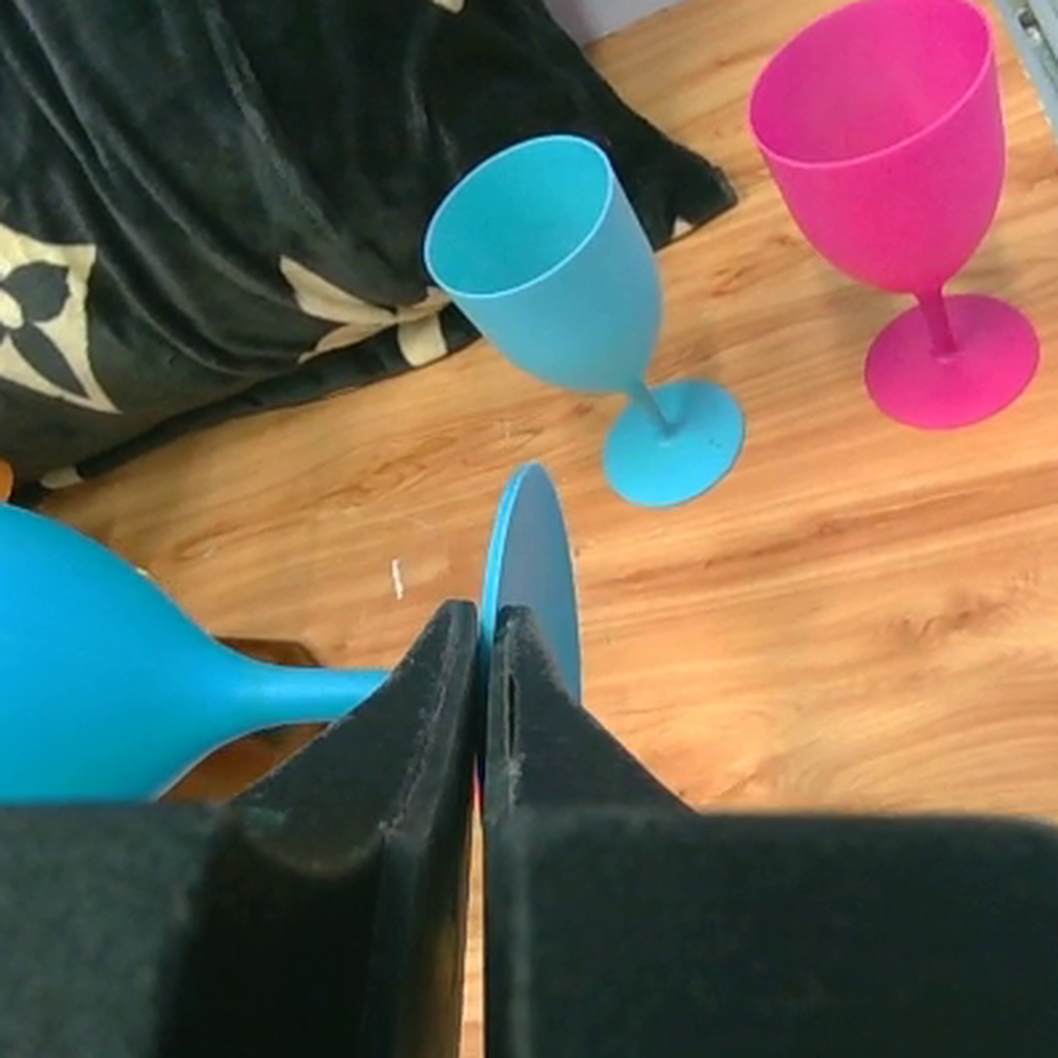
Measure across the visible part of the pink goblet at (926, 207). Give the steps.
True size: about 6.8 cm
Edge pixels: (798, 227), (997, 197)
Size in pixels = sqrt((997 - 798)^2 + (227 - 197)^2) = 201 px
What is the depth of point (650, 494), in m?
0.51
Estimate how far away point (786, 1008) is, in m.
0.03
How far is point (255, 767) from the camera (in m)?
0.52
